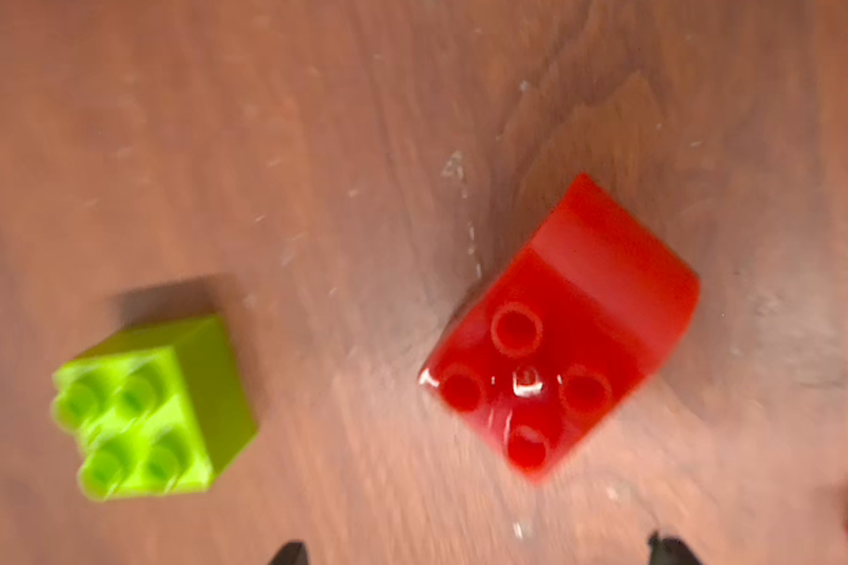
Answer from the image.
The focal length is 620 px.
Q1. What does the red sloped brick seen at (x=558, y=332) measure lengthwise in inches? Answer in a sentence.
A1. The real-world length of the red sloped brick seen at (x=558, y=332) comes to approximately 1.9 inches.

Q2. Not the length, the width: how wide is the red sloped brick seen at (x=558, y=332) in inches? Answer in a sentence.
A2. A gripper closing on the red sloped brick seen at (x=558, y=332) needs an opening of about 1.2 inches.

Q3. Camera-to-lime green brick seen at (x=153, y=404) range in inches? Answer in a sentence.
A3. Seen from the camera, the lime green brick seen at (x=153, y=404) lies at a depth of 5.4 inches.

